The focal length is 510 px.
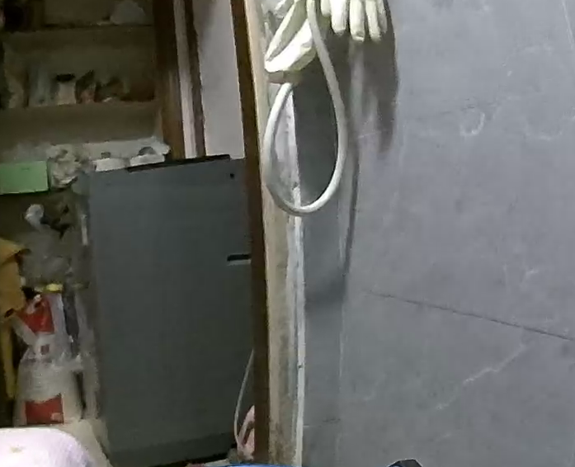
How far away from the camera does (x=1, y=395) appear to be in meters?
1.51

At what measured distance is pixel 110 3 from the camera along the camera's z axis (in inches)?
82.85

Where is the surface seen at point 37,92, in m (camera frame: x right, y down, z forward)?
(-1.046, -0.654, 1.971)

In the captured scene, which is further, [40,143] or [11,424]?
[40,143]

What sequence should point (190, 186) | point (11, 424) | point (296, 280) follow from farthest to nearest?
point (11, 424)
point (190, 186)
point (296, 280)

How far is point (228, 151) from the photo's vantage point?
1792 mm

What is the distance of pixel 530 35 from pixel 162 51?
1.87m

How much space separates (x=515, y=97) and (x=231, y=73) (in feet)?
4.05

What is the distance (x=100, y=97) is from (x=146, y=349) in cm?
130.8

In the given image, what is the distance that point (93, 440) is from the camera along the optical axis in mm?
1485

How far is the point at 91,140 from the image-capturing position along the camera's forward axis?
2082 millimetres

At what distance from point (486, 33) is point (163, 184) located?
907 mm

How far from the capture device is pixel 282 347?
3.423 ft

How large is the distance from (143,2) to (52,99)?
0.65m

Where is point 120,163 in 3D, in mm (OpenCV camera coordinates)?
(-701, -311, 2077)

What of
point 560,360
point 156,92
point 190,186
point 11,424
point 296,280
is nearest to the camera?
point 560,360

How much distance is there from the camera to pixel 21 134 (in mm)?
1933

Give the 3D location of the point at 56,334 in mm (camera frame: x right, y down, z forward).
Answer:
(-823, 355, 1657)

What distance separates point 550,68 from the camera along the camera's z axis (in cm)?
55.5

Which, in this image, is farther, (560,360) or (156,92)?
(156,92)

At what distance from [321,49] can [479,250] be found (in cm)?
44.9

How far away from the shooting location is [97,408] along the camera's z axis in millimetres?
1338

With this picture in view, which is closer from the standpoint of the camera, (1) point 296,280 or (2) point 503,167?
(2) point 503,167
